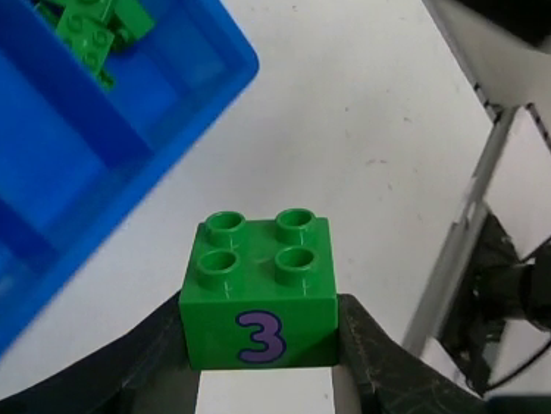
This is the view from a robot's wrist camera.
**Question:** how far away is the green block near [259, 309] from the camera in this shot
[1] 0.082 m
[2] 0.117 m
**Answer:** [2] 0.117 m

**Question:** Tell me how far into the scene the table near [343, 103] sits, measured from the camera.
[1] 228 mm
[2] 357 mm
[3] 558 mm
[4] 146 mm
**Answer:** [3] 558 mm

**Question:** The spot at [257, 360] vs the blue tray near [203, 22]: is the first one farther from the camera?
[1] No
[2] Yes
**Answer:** [1] No

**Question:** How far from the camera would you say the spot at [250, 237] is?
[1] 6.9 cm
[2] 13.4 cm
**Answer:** [2] 13.4 cm

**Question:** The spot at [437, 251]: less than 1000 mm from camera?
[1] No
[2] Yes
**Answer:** [2] Yes

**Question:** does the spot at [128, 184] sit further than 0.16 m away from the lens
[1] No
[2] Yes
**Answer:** [2] Yes

